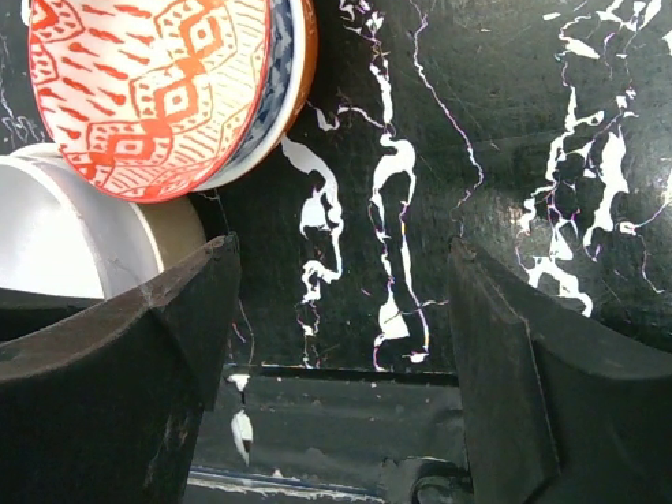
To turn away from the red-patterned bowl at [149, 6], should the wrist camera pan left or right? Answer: Right.
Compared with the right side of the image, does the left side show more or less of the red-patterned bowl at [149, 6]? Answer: More.
